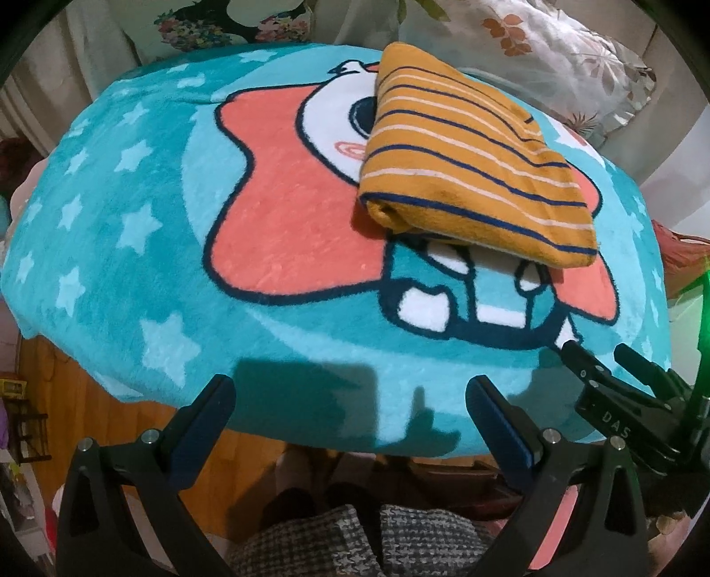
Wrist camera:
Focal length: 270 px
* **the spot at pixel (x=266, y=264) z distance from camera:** 18.6 cm.
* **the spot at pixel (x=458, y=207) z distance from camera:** 16.3 cm.
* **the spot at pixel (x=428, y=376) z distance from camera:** 17.6 cm.
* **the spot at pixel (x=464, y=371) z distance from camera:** 18.0 cm.
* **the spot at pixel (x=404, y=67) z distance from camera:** 19.3 cm.
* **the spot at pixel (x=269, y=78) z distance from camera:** 25.6 cm.
